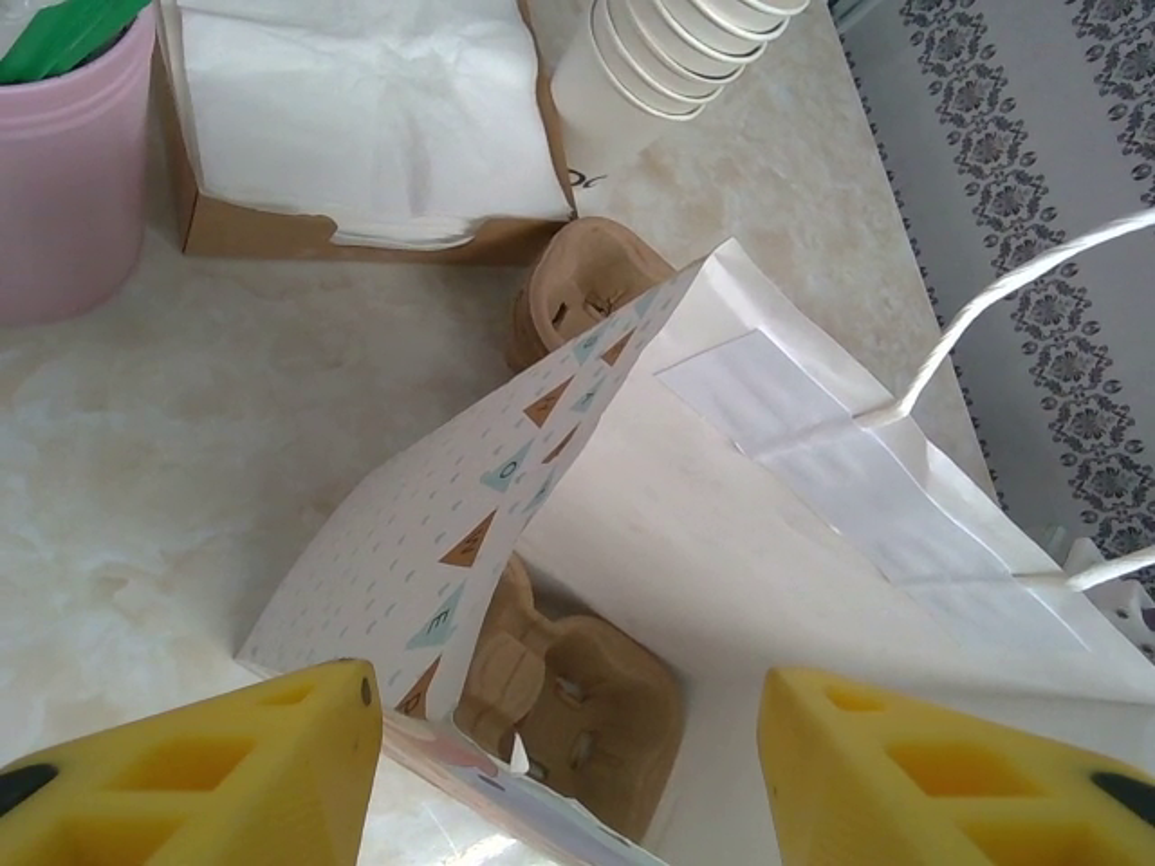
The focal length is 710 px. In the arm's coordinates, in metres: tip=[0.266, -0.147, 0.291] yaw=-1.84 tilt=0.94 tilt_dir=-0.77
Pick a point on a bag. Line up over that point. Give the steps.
Bag: at (722, 524)
Spot straight below the gripper: (454, 693)
Error right in the picture ≈ 0.128 m
Error up in the picture ≈ 0.056 m
Picture right, in the arm's axes = (cos(yaw), sin(yaw)) = (cos(-1.84), sin(-1.84)) = (-0.266, -0.964)
Picture up, in the arm's axes = (-sin(yaw), cos(yaw)) = (0.964, -0.266)
Move = error right * picture right + error up * picture up = 0.128 * (-0.266, -0.964) + 0.056 * (0.964, -0.266) = (0.020, -0.138) m
Goal = tip + move = (0.266, -0.147) + (0.020, -0.138) = (0.286, -0.285) m
Distance to move = sqrt(0.020^2 + (-0.138)^2) = 0.139 m
Lined up before the move (within 0.02 m)? 0.139 >= 0.02, so no
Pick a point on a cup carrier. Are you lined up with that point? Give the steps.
Cup carrier: at (569, 693)
Spot straight below the gripper: (454, 693)
Error right in the picture ≈ 0.173 m
Error up in the picture ≈ -0.004 m
Picture right, in the arm's axes = (cos(yaw), sin(yaw)) = (cos(-1.84), sin(-1.84)) = (-0.266, -0.964)
Picture up, in the arm's axes = (-sin(yaw), cos(yaw)) = (0.964, -0.266)
Move = error right * picture right + error up * picture up = 0.173 * (-0.266, -0.964) + (-0.004) * (0.964, -0.266) = (-0.050, -0.166) m
Goal = tip + move = (0.266, -0.147) + (-0.050, -0.166) = (0.216, -0.313) m
Distance to move = sqrt((-0.050)^2 + (-0.166)^2) = 0.173 m
Lined up (within 0.02 m)? 0.173 >= 0.02, so no
